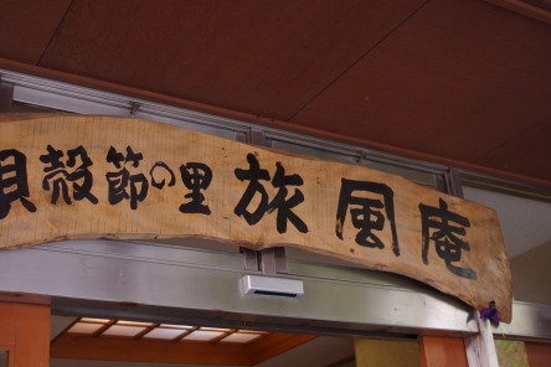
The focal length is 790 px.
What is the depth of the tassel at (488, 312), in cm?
312.6
